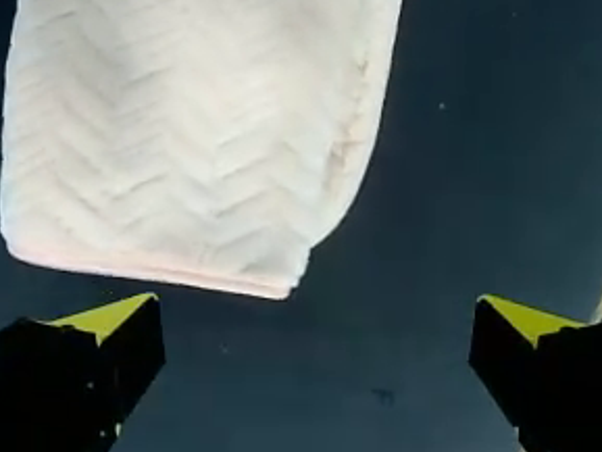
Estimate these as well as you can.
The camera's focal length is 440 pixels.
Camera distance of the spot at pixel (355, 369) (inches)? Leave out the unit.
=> 11.4
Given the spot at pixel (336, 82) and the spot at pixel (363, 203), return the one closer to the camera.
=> spot at pixel (336, 82)
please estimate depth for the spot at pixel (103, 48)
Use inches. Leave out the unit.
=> 6.5
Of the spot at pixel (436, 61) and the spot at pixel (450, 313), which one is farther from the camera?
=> spot at pixel (450, 313)
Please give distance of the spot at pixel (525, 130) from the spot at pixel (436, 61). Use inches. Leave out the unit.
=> 3.2
